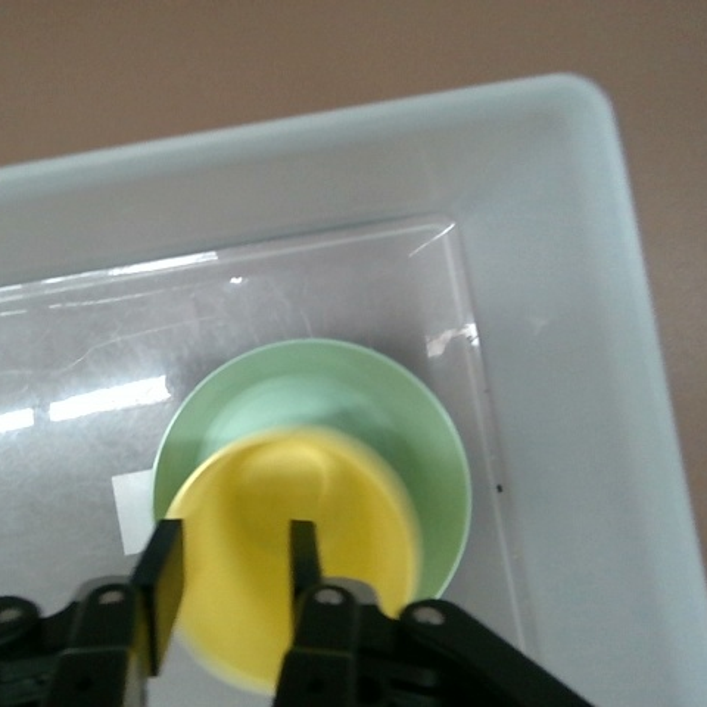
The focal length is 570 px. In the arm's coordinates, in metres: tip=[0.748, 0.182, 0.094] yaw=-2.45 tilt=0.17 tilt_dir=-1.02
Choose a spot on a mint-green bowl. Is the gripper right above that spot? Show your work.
Mint-green bowl: at (429, 426)
Spot straight below the gripper: (238, 542)
Error right in the picture ~ 0.074 m
Error up in the picture ~ 0.040 m
Picture right, in the arm's axes = (cos(yaw), sin(yaw)) = (cos(-2.45), sin(-2.45)) = (-0.770, -0.638)
Picture up, in the arm's axes = (-sin(yaw), cos(yaw)) = (0.638, -0.770)
Move = error right * picture right + error up * picture up = 0.074 * (-0.770, -0.638) + 0.040 * (0.638, -0.770) = (-0.031, -0.078) m
Goal = tip + move = (0.748, 0.182) + (-0.031, -0.078) = (0.717, 0.104) m
Distance to move = sqrt((-0.031)**2 + (-0.078)**2) = 0.084 m
Lined up (within 0.02 m)? 0.084 >= 0.02, so no
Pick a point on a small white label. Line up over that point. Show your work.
Small white label: at (131, 513)
Spot straight below the gripper: (238, 542)
Error right in the picture ~ -0.050 m
Error up in the picture ~ 0.002 m
Picture right, in the arm's axes = (cos(yaw), sin(yaw)) = (cos(-2.45), sin(-2.45)) = (-0.770, -0.638)
Picture up, in the arm's axes = (-sin(yaw), cos(yaw)) = (0.638, -0.770)
Move = error right * picture right + error up * picture up = -0.050 * (-0.770, -0.638) + 0.002 * (0.638, -0.770) = (0.040, 0.030) m
Goal = tip + move = (0.748, 0.182) + (0.040, 0.030) = (0.788, 0.212) m
Distance to move = sqrt(0.040**2 + 0.030**2) = 0.050 m
Already lined up (within 0.02 m)? 0.050 >= 0.02, so no
